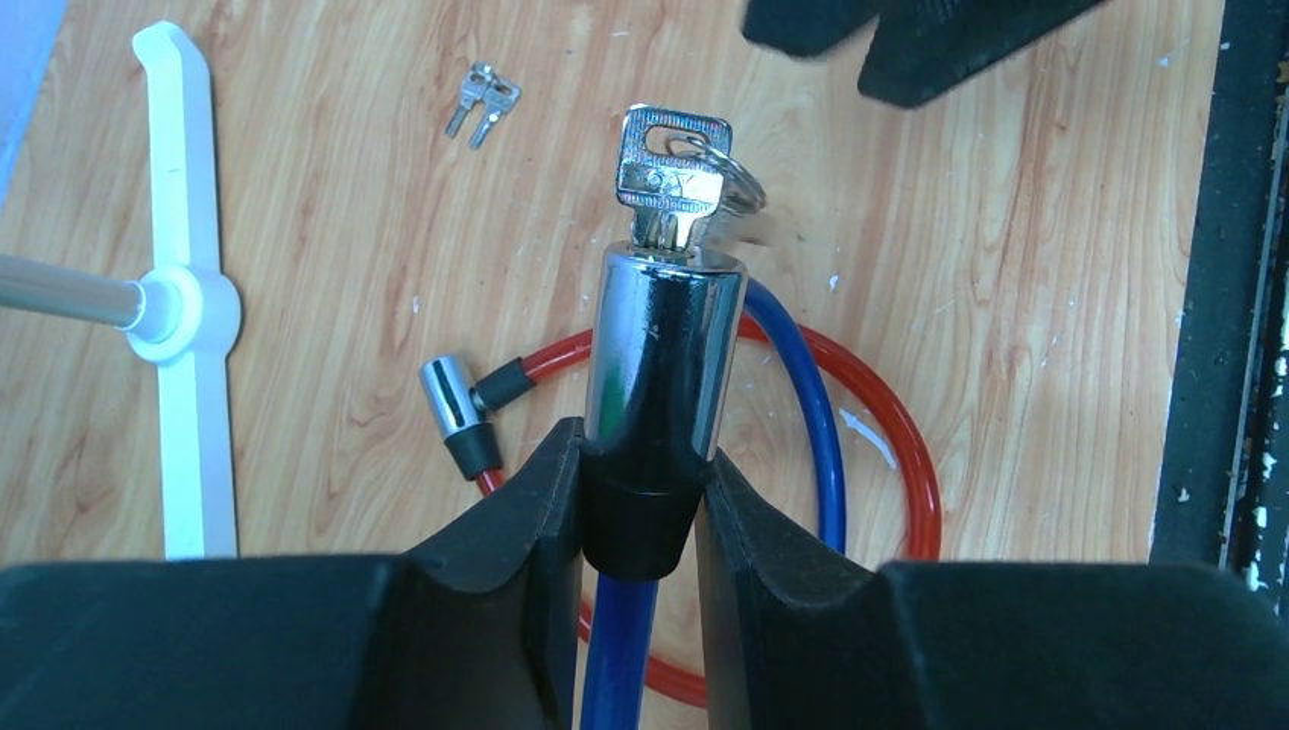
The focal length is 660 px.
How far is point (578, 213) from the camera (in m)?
0.34
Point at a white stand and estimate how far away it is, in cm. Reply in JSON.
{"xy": [177, 311], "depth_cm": 35.5}
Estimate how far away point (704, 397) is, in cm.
10.9
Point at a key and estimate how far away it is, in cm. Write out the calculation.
Location: (503, 92)
Edges: (470, 142), (509, 83)
Apparent size = sqrt((509 - 470)**2 + (142 - 83)**2) = 71 px
Physical size ~ 3.9 cm
Depth = focal length * physical size / apparent size = 660 * 3.9 / 71 = 36.3 cm
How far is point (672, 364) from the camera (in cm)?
10.4
